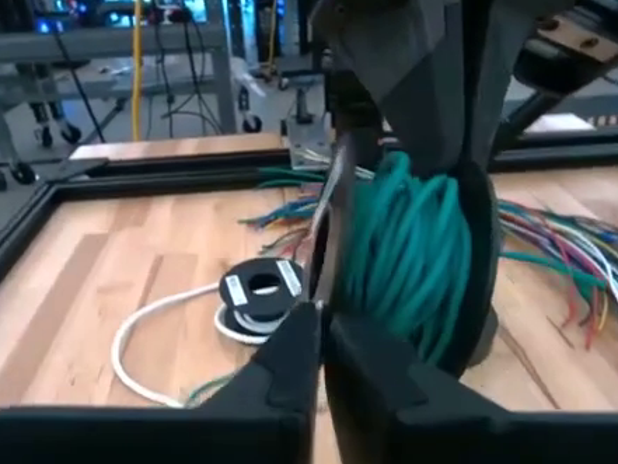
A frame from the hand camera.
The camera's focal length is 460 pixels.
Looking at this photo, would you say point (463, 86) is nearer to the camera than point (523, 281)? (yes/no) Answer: yes
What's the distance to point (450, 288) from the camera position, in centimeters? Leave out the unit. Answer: 11.0
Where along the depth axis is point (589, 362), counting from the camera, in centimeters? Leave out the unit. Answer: 31.6
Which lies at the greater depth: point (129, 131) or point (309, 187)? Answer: point (129, 131)
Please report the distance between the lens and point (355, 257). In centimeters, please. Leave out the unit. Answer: 11.0
